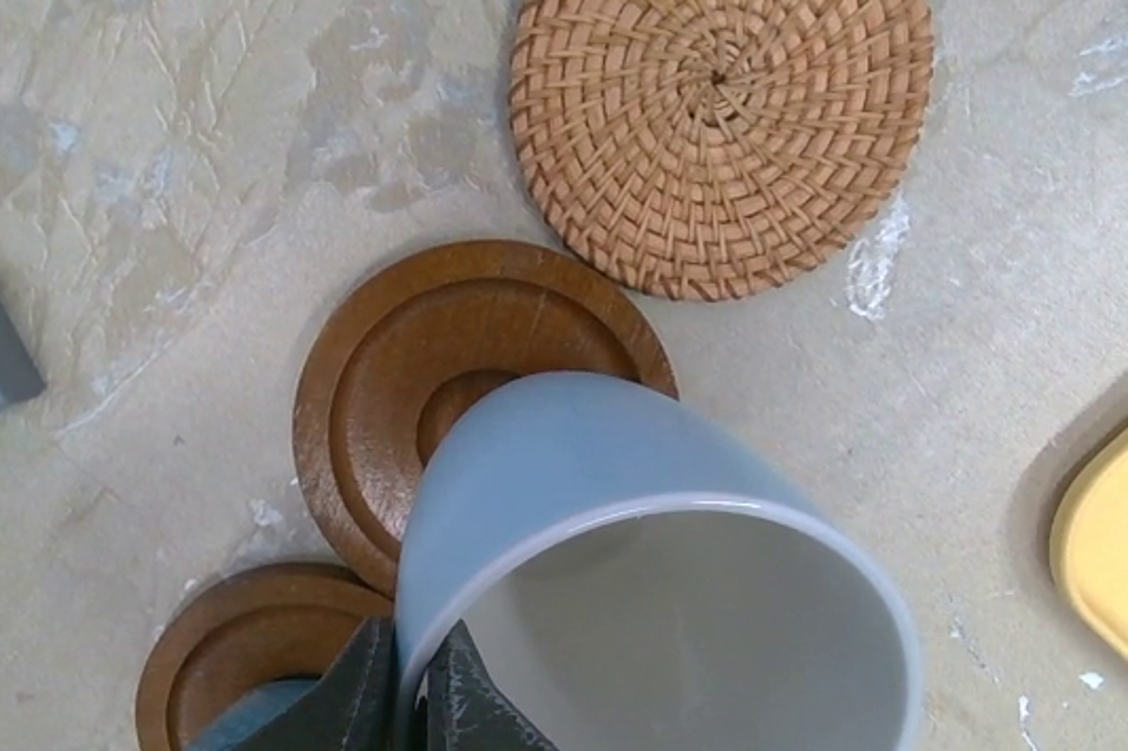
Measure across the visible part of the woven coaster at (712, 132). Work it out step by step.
Actual size ~ 10.4 cm
Edges: (515, 141), (915, 141)
Size in the image = 915 - 515 = 400 px
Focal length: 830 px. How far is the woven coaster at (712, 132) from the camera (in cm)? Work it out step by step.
Depth = focal length * actual size / size in the image = 830 * 10.4 / 400 = 21.6 cm
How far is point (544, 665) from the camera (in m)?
0.198
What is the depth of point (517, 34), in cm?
20.8
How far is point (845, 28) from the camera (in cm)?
20.4
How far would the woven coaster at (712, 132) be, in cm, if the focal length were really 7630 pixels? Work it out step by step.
Depth = focal length * actual size / size in the image = 7630 * 10.4 / 400 = 198.4 cm
